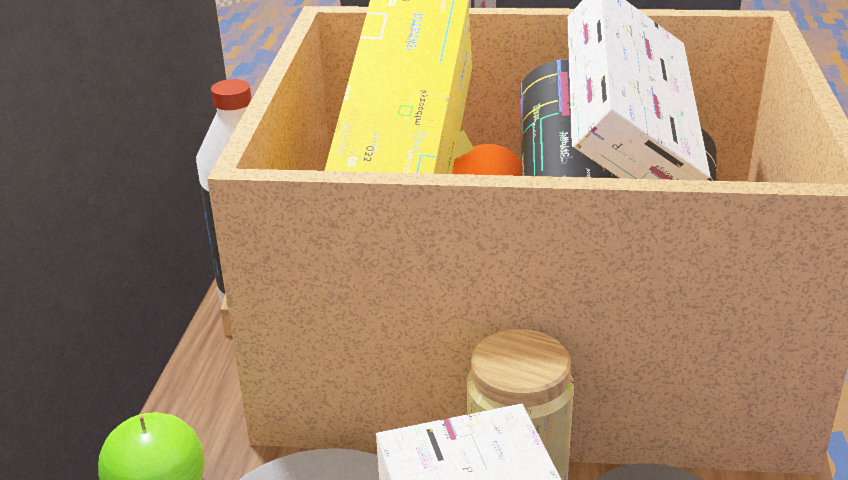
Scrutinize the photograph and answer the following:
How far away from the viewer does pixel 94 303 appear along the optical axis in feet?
3.699

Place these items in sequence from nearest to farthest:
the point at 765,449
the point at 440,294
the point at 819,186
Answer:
1. the point at 819,186
2. the point at 440,294
3. the point at 765,449

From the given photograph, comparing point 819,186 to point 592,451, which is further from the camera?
point 592,451

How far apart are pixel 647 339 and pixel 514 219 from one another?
12.3 cm

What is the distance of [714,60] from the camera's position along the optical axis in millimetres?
857

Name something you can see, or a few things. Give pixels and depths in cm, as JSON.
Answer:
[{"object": "box", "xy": [405, 89], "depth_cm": 70.9}]

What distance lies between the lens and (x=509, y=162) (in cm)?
80.7

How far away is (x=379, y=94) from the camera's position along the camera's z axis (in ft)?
2.323

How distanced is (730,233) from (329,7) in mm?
418

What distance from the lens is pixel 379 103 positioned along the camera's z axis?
70.4 cm

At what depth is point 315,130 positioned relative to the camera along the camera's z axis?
0.877 metres

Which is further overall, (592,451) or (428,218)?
(592,451)

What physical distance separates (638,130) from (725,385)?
0.176 meters

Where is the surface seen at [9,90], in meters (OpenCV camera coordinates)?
(-0.373, -0.135, 0.935)

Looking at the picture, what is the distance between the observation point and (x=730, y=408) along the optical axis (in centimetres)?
68.7

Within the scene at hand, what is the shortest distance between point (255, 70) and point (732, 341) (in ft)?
10.577

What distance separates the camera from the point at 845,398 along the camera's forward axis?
2.171m

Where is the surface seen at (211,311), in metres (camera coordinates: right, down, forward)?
(-0.182, 0.061, 0.888)
